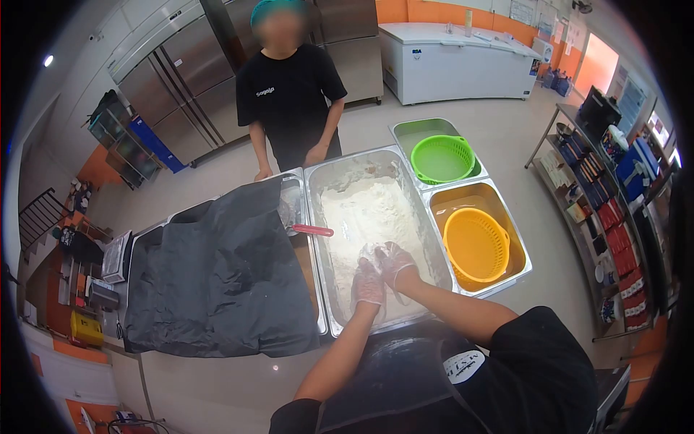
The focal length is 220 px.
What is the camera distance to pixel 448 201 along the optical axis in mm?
791

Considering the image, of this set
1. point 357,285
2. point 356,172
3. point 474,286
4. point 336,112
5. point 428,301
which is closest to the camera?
point 428,301

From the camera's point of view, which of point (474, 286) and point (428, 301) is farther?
point (474, 286)

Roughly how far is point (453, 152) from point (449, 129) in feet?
0.306

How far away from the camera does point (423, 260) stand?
66.6 cm

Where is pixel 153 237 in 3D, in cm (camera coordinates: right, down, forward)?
(-92.0, 5.9, 76.0)

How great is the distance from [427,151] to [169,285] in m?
1.108

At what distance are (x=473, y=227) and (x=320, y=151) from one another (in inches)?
28.29

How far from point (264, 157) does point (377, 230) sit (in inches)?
23.41

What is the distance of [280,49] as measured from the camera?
0.621 metres

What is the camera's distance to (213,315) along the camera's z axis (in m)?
0.534

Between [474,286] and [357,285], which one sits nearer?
[357,285]

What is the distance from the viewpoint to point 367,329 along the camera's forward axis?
427mm

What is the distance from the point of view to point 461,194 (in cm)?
75.4

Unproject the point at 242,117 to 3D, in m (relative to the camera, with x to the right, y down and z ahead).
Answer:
(-0.435, -0.447, 0.783)

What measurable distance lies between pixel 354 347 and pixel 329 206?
514 mm

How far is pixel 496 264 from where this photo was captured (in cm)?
54.5

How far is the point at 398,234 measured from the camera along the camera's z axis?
694 mm

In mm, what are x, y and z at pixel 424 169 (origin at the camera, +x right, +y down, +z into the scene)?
(299, -213, 812)

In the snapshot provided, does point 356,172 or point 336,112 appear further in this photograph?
point 336,112

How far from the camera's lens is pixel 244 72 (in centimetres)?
66.0

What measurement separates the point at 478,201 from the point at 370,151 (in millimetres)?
407

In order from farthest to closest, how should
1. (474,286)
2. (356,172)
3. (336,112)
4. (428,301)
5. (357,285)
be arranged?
1. (336,112)
2. (356,172)
3. (474,286)
4. (357,285)
5. (428,301)
